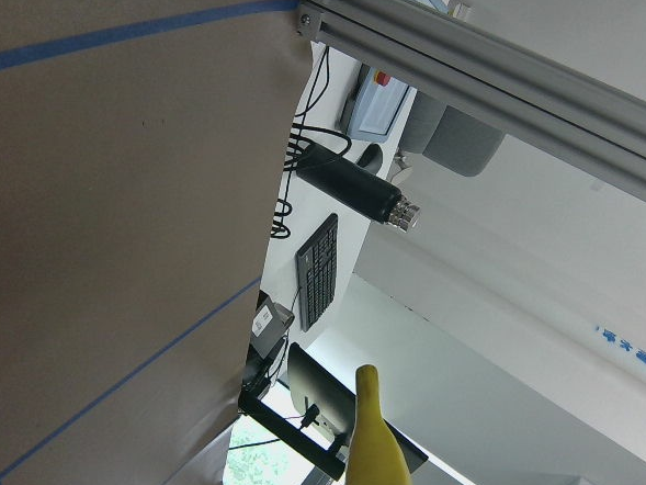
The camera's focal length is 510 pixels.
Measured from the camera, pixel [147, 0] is 346 millimetres away.
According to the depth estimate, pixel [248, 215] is 626 millimetres from the camera.
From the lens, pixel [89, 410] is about 562 millimetres away.
